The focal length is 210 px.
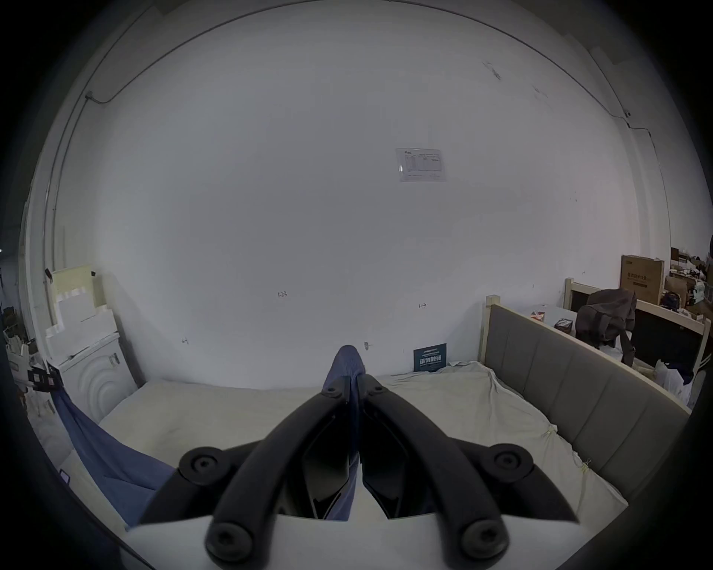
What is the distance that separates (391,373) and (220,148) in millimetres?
1309

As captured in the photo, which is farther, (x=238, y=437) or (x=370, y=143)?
(x=370, y=143)

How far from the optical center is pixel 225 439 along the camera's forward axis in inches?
20.99

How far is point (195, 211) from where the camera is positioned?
28.72 inches

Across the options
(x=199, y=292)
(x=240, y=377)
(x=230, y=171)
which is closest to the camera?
(x=230, y=171)

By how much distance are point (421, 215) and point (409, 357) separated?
0.631 meters

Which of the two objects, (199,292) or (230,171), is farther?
(199,292)

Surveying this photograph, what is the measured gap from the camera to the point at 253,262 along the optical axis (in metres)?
0.796

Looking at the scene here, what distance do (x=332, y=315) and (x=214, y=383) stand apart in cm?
75.5

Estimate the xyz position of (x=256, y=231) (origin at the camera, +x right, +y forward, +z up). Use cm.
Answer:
(-40.5, 77.6, 21.9)

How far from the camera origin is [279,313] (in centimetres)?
83.8

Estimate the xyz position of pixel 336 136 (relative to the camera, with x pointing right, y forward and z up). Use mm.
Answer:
(-86, 735, 618)

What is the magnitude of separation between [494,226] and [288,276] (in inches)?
38.28

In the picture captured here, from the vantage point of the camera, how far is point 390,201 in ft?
2.633

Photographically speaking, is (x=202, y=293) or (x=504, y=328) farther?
(x=202, y=293)

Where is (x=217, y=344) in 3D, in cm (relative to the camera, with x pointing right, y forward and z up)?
(-66.2, 83.5, -27.9)

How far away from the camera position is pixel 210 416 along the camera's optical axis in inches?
25.53

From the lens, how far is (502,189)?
0.828 m

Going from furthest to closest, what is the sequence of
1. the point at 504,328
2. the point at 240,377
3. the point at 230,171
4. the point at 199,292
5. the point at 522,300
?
the point at 522,300 → the point at 240,377 → the point at 199,292 → the point at 230,171 → the point at 504,328

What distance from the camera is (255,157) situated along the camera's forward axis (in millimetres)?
718

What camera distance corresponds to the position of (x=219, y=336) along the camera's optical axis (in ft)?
2.724

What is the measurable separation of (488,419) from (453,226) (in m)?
0.770

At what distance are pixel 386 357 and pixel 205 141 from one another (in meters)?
1.340
